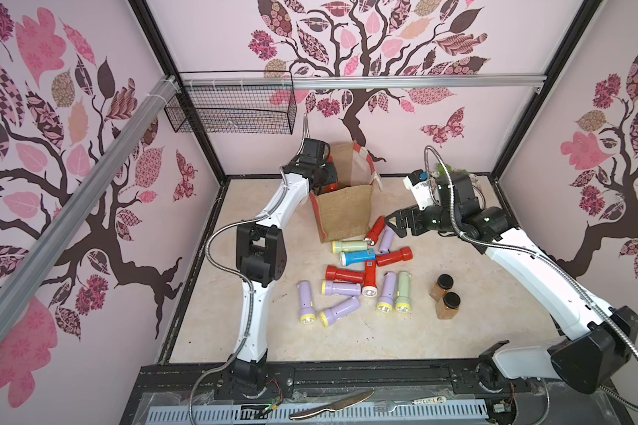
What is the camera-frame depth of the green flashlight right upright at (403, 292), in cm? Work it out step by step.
Edge pixels: (403, 271), (403, 314)
Real size ≈ 12.6 cm
Apparent size = 314 - 271 = 43 px
Focal length ≈ 290 px
Depth = focal length * real size / apparent size = 290 * 12.6 / 43 = 85.0 cm
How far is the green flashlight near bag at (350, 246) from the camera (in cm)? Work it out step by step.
Edge pixels: (332, 246), (368, 246)
Real size ≈ 12.2 cm
Apparent size = 368 - 332 = 36 px
Depth = focal length * real size / apparent size = 290 * 12.2 / 36 = 98.3 cm
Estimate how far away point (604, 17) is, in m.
0.769
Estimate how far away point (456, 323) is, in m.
0.848
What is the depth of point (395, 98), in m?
1.027
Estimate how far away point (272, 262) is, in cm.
59.3
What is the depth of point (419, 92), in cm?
101.0
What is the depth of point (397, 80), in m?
0.948
